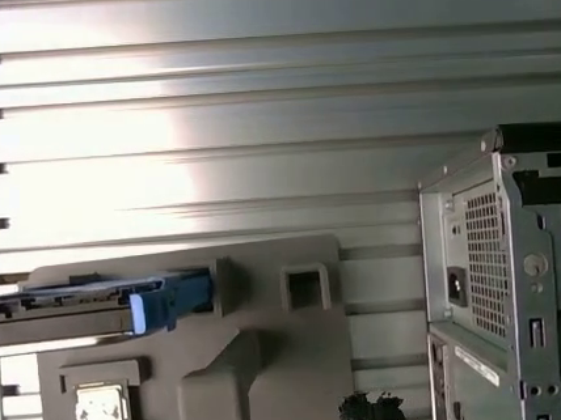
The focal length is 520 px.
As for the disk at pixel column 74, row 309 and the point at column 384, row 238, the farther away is the point at column 384, row 238.
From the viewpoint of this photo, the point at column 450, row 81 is 14.7 inches away.
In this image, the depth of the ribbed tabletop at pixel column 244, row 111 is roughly 15.1 inches.
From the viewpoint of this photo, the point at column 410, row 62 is 14.8 inches away.
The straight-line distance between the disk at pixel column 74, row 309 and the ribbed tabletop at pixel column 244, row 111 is 8.0 inches.
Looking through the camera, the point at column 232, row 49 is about 15.3 inches away.
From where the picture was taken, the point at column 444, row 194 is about 13.4 inches away.
